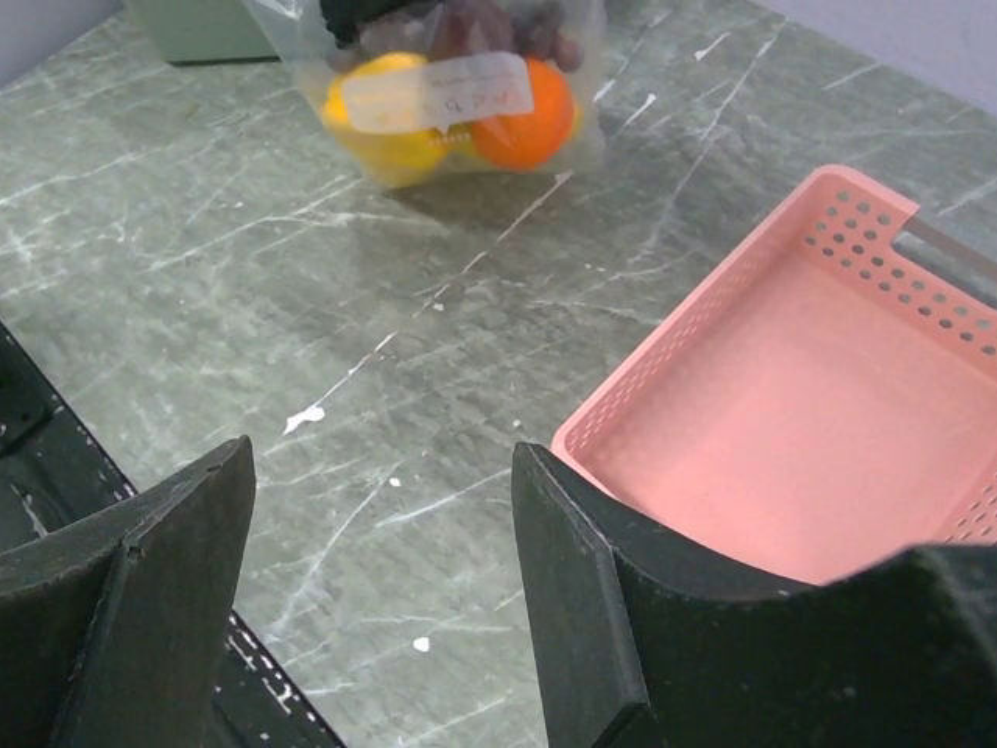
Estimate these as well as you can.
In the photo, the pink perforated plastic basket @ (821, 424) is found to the right of the gripper.
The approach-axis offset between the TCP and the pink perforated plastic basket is 186 millimetres.
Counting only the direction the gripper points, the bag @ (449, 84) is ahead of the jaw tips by 336 millimetres.
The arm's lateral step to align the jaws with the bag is 30 millimetres to the right.
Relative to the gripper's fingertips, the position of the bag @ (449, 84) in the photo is higher.
